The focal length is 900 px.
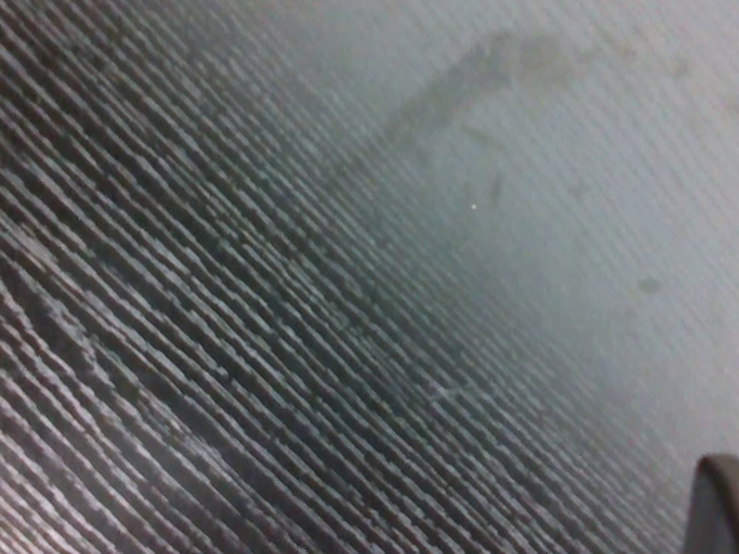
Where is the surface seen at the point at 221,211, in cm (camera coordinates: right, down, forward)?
(-4.2, -1.9, 25.8)

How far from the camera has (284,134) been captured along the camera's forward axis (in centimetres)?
26.4

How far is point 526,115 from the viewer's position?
0.286m

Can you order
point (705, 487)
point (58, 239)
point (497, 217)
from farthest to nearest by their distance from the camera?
1. point (497, 217)
2. point (58, 239)
3. point (705, 487)

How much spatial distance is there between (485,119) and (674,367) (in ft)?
0.343

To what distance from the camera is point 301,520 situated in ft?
0.859

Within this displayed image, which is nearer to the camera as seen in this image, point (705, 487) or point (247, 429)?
point (705, 487)

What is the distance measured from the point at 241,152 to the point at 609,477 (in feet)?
0.511

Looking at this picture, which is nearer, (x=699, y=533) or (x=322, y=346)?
(x=699, y=533)

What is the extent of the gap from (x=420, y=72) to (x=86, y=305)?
0.120 metres

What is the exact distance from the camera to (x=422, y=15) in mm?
277

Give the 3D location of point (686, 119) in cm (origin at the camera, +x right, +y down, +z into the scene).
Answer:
(10.7, -5.3, 30.3)

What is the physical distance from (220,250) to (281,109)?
45 mm

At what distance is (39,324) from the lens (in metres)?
0.244

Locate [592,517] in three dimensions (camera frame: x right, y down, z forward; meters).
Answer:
(0.072, 0.077, 0.289)

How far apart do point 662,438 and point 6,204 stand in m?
0.213

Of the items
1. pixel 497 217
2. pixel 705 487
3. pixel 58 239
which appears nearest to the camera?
pixel 705 487

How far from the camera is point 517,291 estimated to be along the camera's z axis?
0.284 m

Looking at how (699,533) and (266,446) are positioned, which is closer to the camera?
(699,533)

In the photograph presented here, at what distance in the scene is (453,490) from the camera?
10.85 inches

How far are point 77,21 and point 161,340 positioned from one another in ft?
0.294

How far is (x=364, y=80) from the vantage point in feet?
0.891

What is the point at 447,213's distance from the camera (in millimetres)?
278
